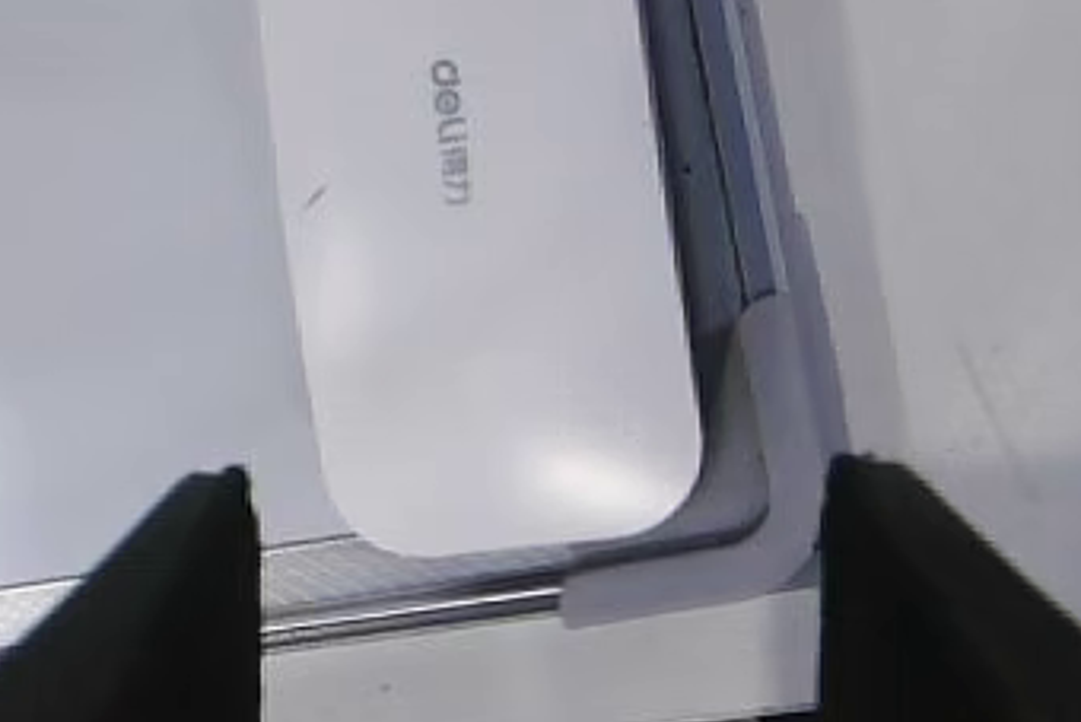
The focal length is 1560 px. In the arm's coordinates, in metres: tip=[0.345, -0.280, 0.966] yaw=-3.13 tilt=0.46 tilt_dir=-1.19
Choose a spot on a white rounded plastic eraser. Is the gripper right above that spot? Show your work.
White rounded plastic eraser: at (468, 182)
Spot straight below the gripper: (647, 403)
Gap right in the image: about -0.028 m
Gap up in the image: about 0.034 m
Image right, in the arm's axes = (cos(yaw), sin(yaw)) = (cos(-3.13), sin(-3.13)) = (-1.000, -0.012)
Image up, in the arm's axes = (-sin(yaw), cos(yaw)) = (0.012, -1.000)
Move = gap right * image right + gap up * image up = -0.028 * (-1.000, -0.012) + 0.034 * (0.012, -1.000) = (0.028, -0.034) m
Target = tip + move = (0.345, -0.280) + (0.028, -0.034) = (0.373, -0.314) m
Distance to move = sqrt(0.028^2 + (-0.034)^2) = 0.044 m
Lined up (within 0.02 m)? 0.044 >= 0.02, so no
